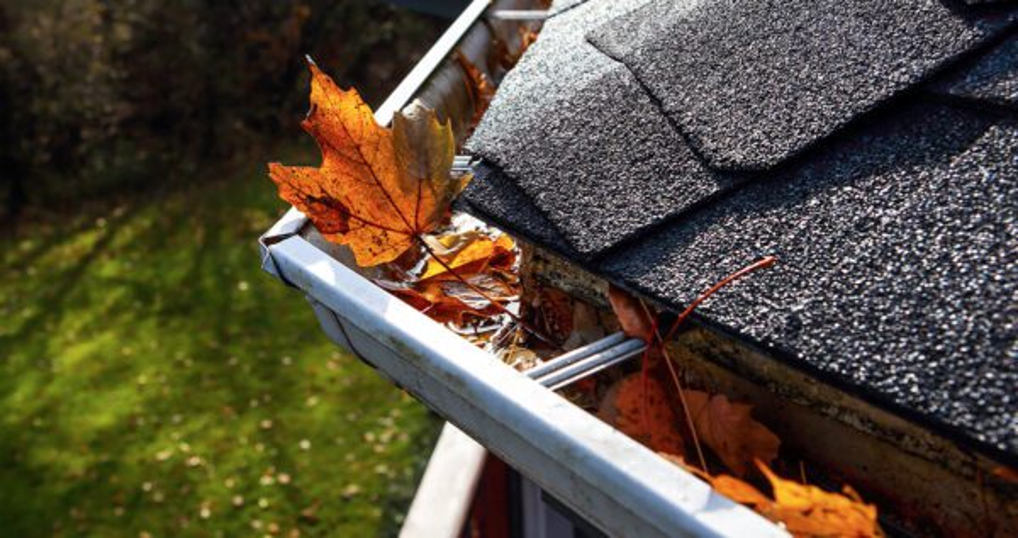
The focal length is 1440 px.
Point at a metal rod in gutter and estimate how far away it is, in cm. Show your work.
Position in the image: (592, 364)
Opposite edges: (542, 384), (645, 343)
Apparent span = √((645 − 542)² + (384 − 343)²) = 111 px
Real span ≈ 8.3 cm
Distance from the camera = focal length × real span ÷ apparent span = 1440 × 8.3 ÷ 111 = 107.7 cm
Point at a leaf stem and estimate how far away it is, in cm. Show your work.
Position in the image: (718, 287)
Opposite edges: (662, 340), (776, 257)
Apparent span = √((776 − 662)² + (340 − 257)²) = 141 px
Real span ≈ 10.0 cm
Distance from the camera = focal length × real span ÷ apparent span = 1440 × 10.0 ÷ 141 = 102.1 cm
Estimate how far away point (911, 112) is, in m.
1.091
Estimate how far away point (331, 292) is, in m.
1.149
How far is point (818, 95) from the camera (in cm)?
112.7
